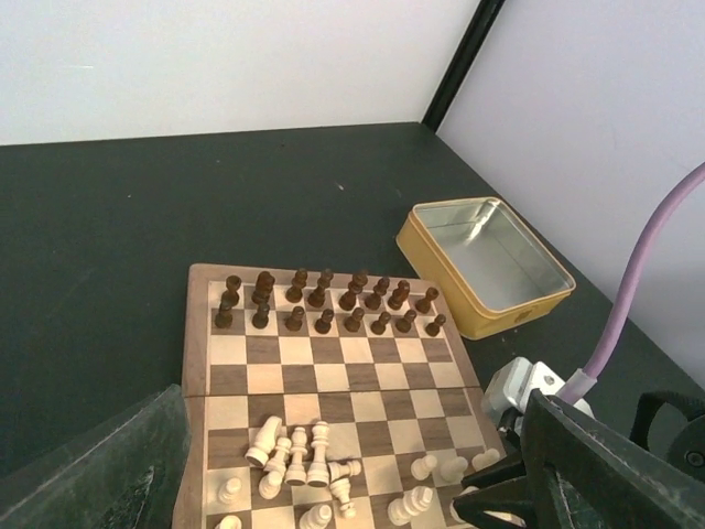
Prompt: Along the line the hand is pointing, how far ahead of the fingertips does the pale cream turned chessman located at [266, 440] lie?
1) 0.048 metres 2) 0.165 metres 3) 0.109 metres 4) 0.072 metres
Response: 2)

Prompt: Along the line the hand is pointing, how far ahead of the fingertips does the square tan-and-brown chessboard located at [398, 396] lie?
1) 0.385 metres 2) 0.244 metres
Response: 2)

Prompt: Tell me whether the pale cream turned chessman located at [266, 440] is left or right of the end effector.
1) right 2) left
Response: 2)

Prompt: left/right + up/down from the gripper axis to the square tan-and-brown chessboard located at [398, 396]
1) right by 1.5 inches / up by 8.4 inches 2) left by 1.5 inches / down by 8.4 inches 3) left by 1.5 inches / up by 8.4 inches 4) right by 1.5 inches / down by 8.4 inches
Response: 4)

